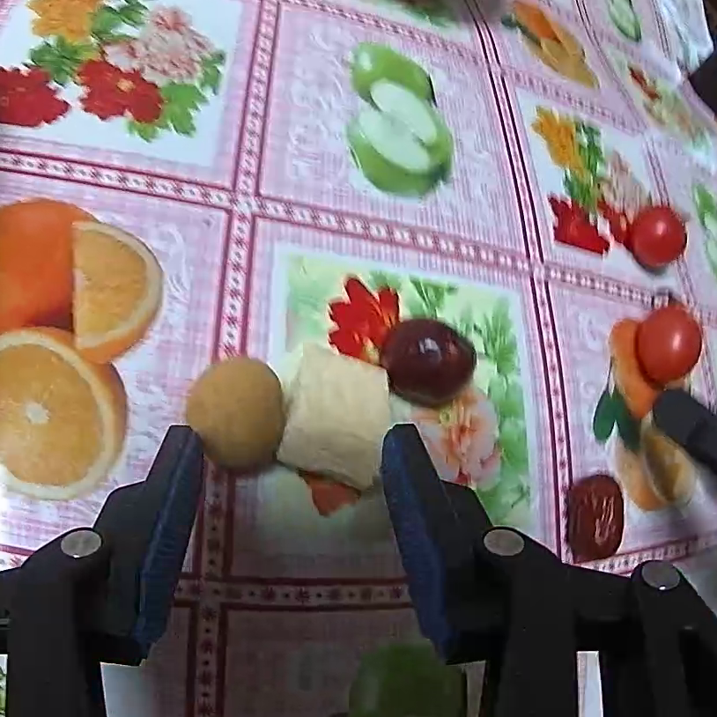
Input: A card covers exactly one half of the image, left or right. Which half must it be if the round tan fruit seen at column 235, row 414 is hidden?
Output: left
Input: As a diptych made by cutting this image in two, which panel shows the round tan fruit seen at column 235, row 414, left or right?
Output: left
